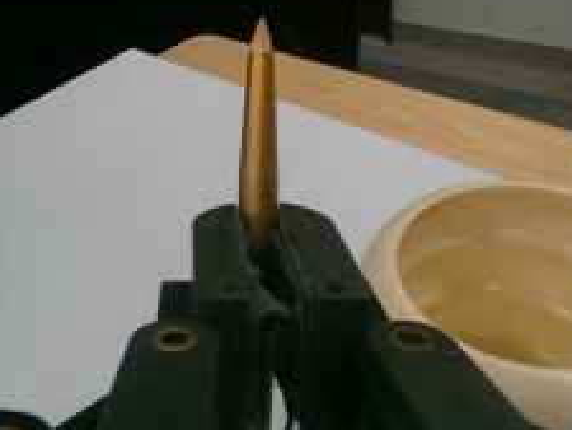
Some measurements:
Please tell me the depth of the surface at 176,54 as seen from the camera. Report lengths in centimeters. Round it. 62 cm
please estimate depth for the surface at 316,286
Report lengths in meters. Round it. 0.08 m
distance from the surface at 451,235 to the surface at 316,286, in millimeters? 155 mm
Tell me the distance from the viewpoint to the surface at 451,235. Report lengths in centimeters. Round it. 23 cm
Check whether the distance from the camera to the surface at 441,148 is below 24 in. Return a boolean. True
